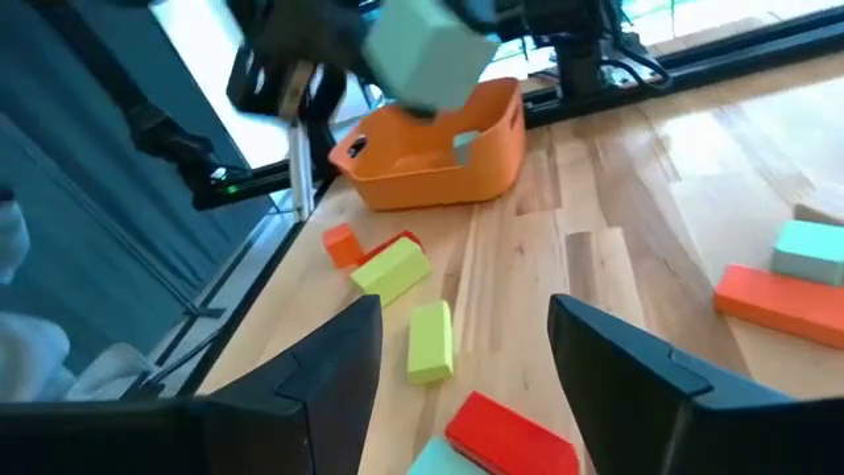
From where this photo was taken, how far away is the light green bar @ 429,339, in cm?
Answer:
30.0
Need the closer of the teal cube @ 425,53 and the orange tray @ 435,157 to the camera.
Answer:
teal cube
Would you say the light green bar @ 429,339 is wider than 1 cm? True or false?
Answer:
True.
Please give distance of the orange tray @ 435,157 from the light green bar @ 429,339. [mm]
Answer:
302
